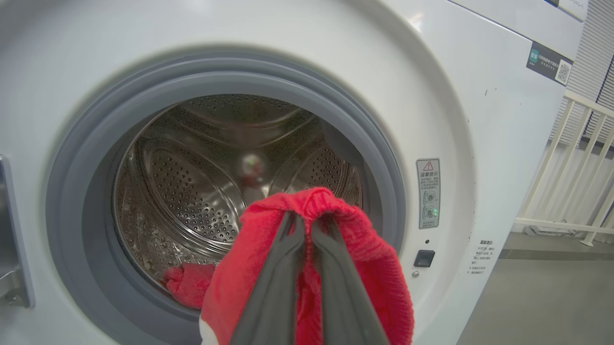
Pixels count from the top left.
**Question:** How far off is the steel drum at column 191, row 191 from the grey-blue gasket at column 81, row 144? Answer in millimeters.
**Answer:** 404

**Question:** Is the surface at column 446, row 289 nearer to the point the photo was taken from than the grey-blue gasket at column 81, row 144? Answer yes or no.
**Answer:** no

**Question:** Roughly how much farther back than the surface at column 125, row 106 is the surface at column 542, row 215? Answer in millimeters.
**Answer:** 1379

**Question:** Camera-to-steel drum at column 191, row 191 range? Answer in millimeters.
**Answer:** 558

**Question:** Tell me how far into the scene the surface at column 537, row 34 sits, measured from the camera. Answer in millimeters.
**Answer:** 203

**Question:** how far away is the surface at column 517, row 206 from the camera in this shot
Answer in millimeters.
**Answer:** 263

